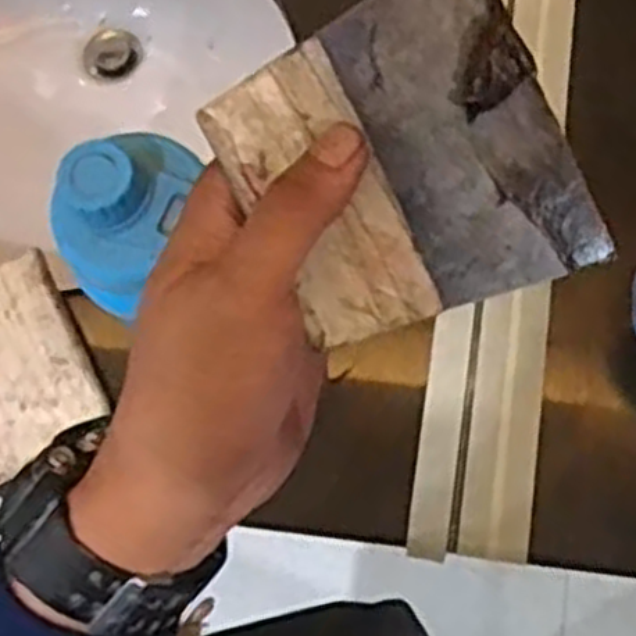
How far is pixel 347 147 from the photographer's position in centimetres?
29.1

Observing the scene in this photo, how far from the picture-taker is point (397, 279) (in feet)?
1.023

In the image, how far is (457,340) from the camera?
0.643 meters

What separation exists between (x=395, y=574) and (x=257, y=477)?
112.3 cm

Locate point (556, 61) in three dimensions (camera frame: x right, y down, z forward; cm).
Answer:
(17.1, -18.4, 68.9)

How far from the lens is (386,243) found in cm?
31.0

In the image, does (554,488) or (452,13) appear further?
(554,488)

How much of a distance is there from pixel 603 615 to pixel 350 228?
3.984 feet

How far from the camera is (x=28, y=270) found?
67.1 centimetres

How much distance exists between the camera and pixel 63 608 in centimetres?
31.6

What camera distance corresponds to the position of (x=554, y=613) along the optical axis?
1.372 m

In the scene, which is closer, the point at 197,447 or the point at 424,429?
the point at 197,447

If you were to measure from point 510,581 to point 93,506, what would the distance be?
1169 millimetres

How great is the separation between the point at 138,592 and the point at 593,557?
0.386 metres

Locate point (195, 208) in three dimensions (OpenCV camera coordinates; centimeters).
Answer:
(-3.7, -3.3, 30.6)

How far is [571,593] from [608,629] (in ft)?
0.235

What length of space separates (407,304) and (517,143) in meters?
0.062

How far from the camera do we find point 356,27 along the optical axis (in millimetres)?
297

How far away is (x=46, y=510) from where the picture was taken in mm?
318

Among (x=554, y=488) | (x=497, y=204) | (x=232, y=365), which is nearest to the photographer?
(x=232, y=365)

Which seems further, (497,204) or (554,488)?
(554,488)

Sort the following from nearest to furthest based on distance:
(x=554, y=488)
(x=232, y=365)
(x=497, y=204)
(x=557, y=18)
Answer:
(x=232, y=365), (x=497, y=204), (x=554, y=488), (x=557, y=18)

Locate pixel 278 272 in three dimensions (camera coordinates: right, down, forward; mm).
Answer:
(-11, -13, 285)
